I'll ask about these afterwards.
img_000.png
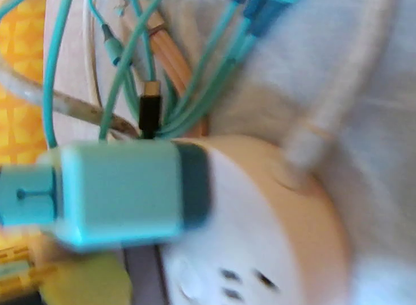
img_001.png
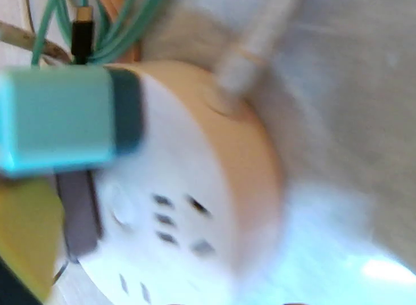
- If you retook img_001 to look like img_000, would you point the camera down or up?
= up
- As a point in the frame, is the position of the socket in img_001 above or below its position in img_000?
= above
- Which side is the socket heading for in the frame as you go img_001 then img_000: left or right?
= right
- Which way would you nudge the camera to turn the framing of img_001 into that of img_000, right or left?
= left
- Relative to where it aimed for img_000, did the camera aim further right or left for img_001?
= right
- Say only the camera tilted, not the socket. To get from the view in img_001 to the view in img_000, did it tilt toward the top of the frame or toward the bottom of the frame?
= toward the top of the frame
